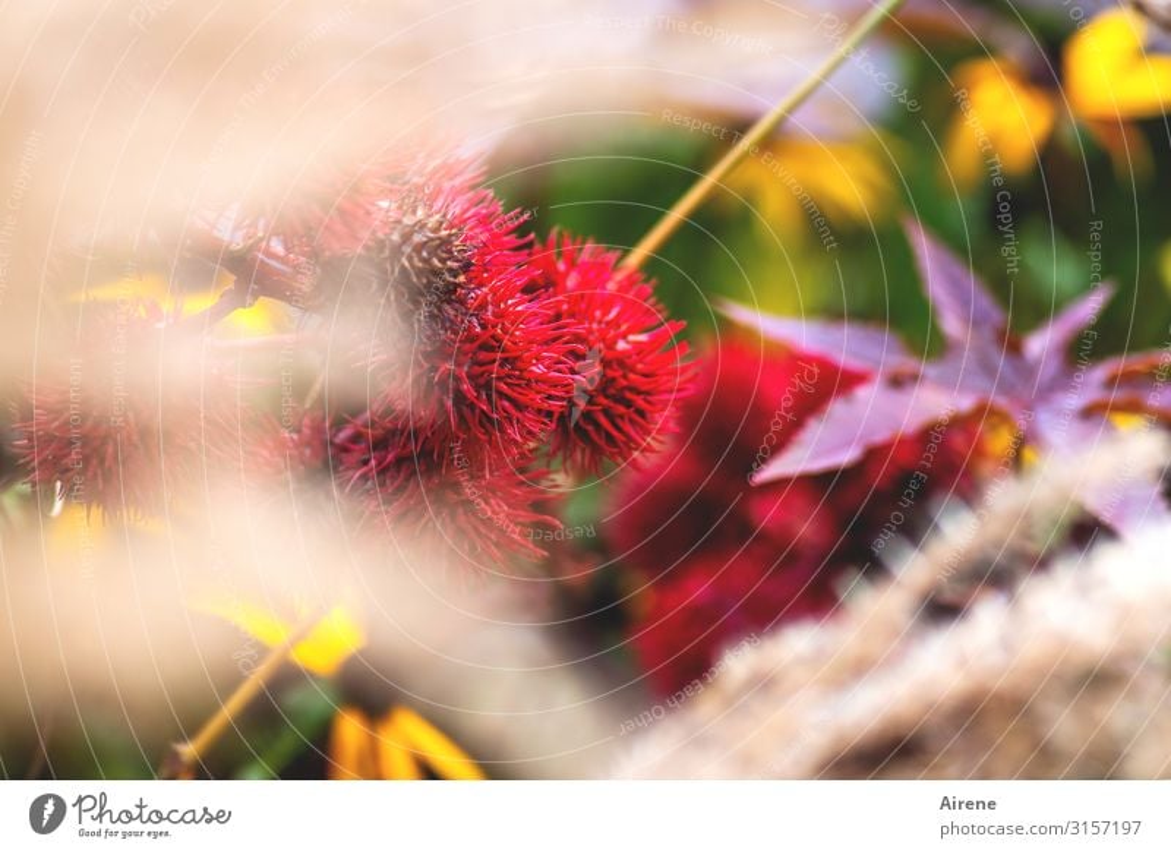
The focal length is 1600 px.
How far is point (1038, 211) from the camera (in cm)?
38.1
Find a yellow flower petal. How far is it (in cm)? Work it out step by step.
Pixel: (281, 625)
Opposite edges: (193, 602), (359, 649)
Size in pixels = √((359 − 193)² + (649 − 602)²) = 173 px
True size ≈ 3.7 cm
Distance = focal length × true size ÷ size in pixels = 1600 × 3.7 ÷ 173 = 34.2 cm
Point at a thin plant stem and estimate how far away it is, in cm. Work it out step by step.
Pixel: (229, 710)
Opposite edges: (166, 778), (311, 619)
Size in pixels = √((311 − 166)² + (778 − 619)²) = 215 px
True size ≈ 4.6 cm
Distance = focal length × true size ÷ size in pixels = 1600 × 4.6 ÷ 215 = 34.2 cm
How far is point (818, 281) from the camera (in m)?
0.37
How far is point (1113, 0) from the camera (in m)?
0.37
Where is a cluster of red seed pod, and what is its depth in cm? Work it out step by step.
Pixel: (431, 350)
Opposite edges: (44, 391), (682, 356)
Size in pixels = √((682 − 44)² + (391 − 356)²) = 639 px
True size ≈ 12.7 cm
Distance = focal length × true size ÷ size in pixels = 1600 × 12.7 ÷ 639 = 31.8 cm
